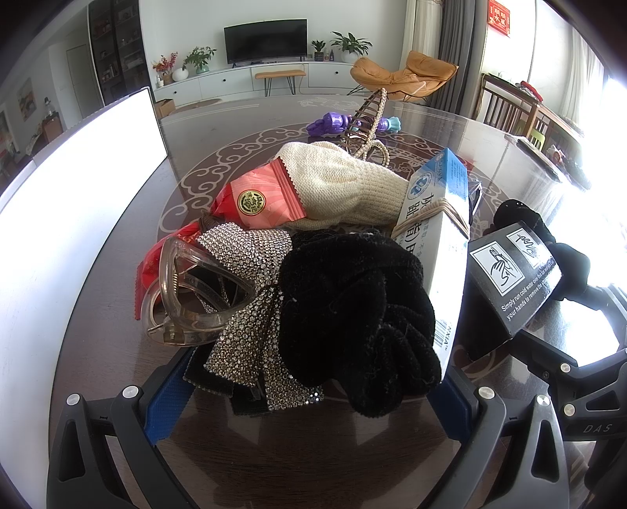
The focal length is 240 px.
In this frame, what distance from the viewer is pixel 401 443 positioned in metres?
0.083

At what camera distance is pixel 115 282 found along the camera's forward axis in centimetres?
13.5

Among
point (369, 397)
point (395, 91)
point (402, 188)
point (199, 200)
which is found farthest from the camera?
point (395, 91)

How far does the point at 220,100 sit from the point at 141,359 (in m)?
2.834

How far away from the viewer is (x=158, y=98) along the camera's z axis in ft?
6.240

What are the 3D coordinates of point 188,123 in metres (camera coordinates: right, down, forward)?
(-0.206, -0.260, 0.323)

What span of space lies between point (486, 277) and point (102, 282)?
0.809ft

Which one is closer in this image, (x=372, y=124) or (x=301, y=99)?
(x=372, y=124)

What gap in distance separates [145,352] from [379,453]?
0.428ft

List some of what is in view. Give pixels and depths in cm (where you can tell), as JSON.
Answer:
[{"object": "rhinestone bow", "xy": [251, 313], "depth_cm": 8.1}, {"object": "black scrunchie", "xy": [353, 305], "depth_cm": 6.4}, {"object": "white board", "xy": [78, 188]}]

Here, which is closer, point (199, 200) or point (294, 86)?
point (199, 200)

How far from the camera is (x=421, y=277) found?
7.4 centimetres

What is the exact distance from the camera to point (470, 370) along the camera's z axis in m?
0.100

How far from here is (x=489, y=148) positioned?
0.931 ft

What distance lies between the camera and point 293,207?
0.378 ft

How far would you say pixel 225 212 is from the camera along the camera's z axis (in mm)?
111

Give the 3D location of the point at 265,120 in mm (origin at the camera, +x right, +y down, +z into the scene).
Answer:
(-59, -216, 291)

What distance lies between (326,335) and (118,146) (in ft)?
0.807
